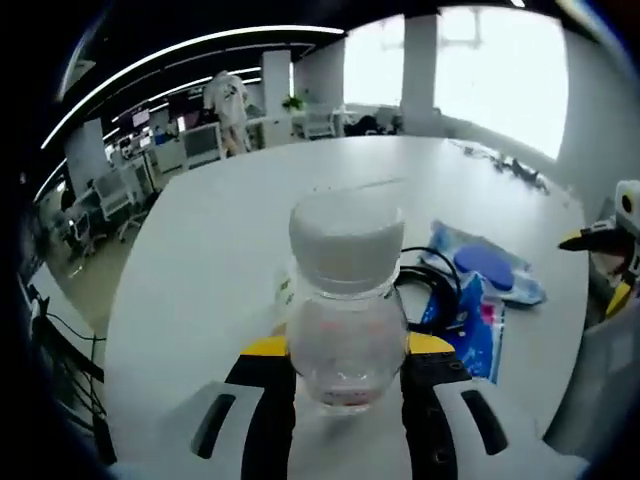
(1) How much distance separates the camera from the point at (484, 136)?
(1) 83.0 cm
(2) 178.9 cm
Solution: 2
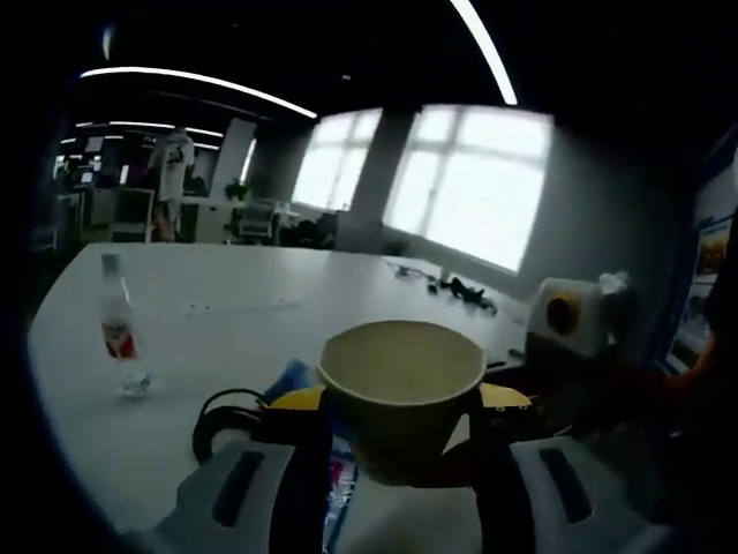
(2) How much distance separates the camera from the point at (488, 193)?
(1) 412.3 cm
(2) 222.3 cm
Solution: 2
